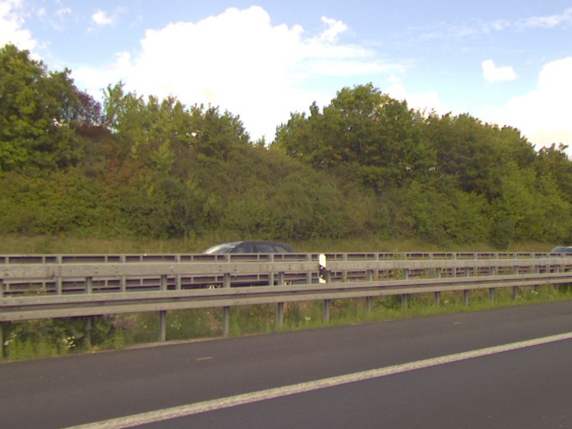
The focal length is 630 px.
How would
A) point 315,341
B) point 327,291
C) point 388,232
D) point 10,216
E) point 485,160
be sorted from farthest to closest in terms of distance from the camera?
point 485,160 → point 388,232 → point 10,216 → point 327,291 → point 315,341

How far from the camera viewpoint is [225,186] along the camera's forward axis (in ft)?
141

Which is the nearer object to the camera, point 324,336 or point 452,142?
point 324,336

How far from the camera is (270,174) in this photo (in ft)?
155

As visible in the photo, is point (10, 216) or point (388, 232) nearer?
point (10, 216)

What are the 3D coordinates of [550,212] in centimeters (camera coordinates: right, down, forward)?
(2757, -12, 6722)

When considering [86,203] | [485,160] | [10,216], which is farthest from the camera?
[485,160]

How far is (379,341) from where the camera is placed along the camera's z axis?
988 cm

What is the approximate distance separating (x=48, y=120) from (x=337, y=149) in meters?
25.9

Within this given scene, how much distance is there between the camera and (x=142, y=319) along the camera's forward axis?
11.5 meters

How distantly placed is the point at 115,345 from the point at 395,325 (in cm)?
527

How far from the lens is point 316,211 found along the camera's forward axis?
45.9 metres

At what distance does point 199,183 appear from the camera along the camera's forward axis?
141ft

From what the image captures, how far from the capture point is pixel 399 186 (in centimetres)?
5665

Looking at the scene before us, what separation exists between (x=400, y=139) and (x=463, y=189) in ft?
28.8

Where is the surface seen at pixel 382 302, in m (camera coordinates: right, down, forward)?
(2.40, 2.12, 15.84)

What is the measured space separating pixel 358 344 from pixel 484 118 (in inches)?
2849

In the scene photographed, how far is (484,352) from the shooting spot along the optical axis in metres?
8.88

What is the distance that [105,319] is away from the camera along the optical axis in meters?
9.87

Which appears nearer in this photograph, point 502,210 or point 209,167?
point 209,167

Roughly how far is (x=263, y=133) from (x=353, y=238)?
52.4 feet

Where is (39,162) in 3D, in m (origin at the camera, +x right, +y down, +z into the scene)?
(-14.37, -2.92, 36.80)

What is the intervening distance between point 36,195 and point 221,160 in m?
14.7
